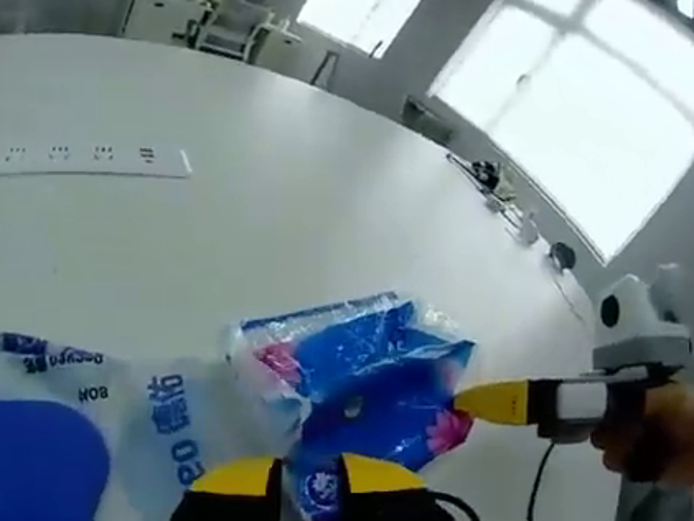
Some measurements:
What's the depth of the point at <523, 101> in this frame? Use a full sentence. Seen from the camera, the point at <523, 101> lies at a depth of 192.5 cm.
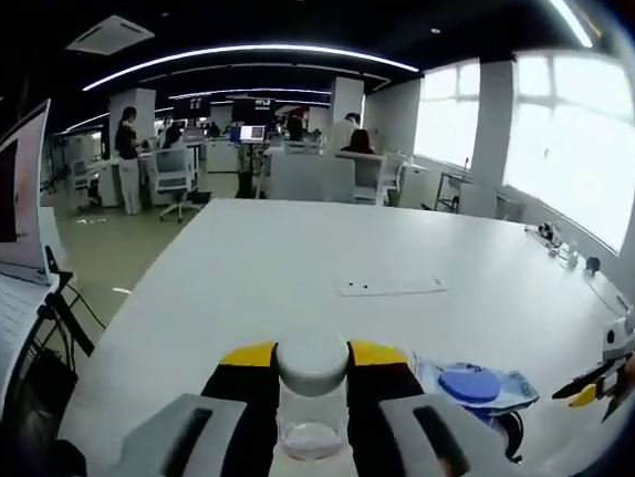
What's the depth of the point at <177, 226> in this frame? Use a full sentence. Seen from the camera, the point at <177, 226> lies at a depth of 237.8 cm.
